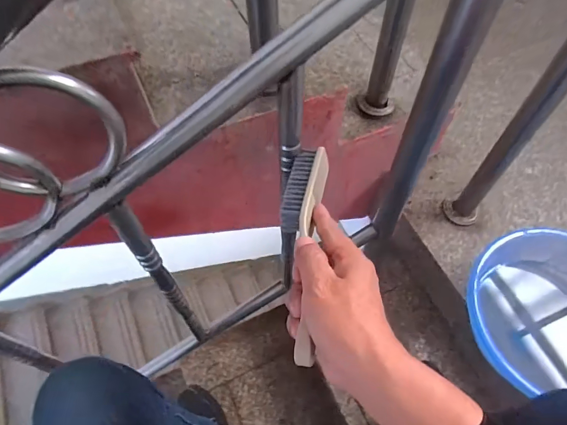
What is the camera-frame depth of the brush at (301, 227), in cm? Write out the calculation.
Opposite edges: (312, 151), (296, 364)
True span parallel to the image plane ≈ 20.7 cm
Apparent span = √((312 − 296)² + (364 − 151)²) = 214 px
Focal length ≈ 370 px
Distance = focal length × true span ÷ apparent span = 370 × 20.7 ÷ 214 = 35.8 cm
